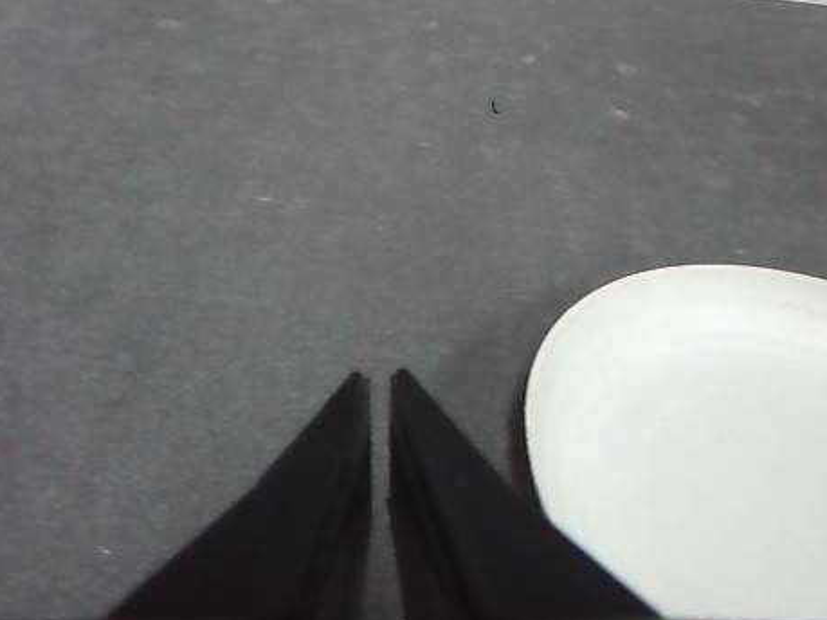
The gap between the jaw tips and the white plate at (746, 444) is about 21.2cm.
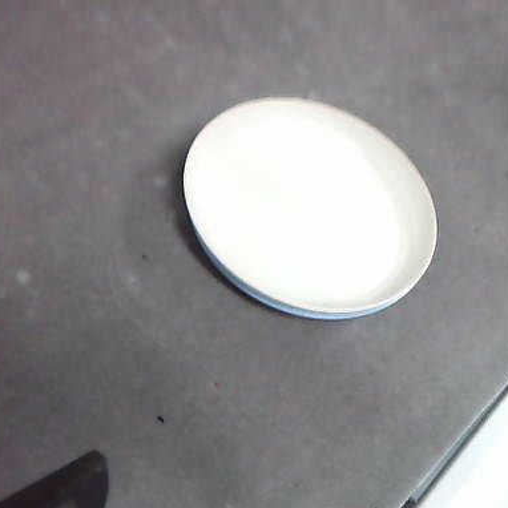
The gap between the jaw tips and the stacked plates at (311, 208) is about 39.8cm.
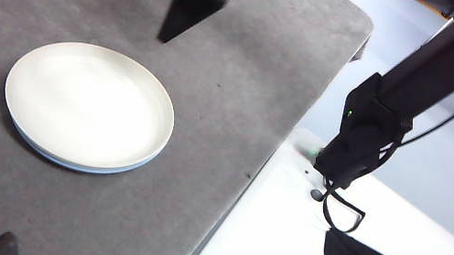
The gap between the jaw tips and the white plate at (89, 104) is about 43.2cm.
